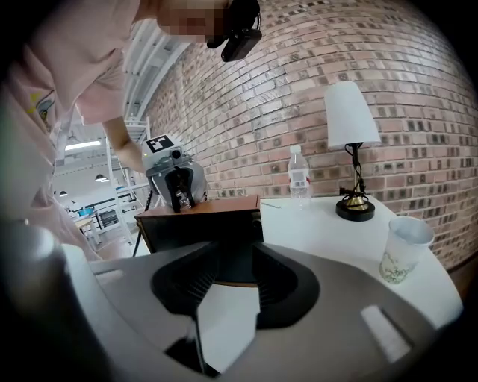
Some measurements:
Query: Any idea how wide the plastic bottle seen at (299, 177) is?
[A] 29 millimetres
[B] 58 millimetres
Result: [B] 58 millimetres
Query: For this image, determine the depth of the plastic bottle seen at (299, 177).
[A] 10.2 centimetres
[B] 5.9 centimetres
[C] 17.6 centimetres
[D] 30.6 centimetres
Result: [D] 30.6 centimetres
